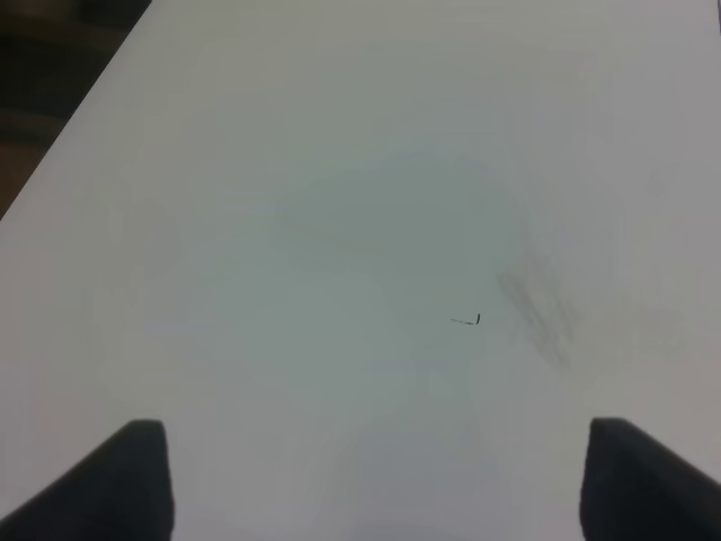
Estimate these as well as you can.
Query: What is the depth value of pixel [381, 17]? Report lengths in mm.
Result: ~566 millimetres
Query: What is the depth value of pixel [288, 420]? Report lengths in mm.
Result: ~381 millimetres
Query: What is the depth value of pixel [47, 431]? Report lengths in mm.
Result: ~375 millimetres
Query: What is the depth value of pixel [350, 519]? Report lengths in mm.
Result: ~352 millimetres
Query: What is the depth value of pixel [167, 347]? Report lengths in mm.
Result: ~405 millimetres
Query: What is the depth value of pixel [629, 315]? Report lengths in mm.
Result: ~423 millimetres
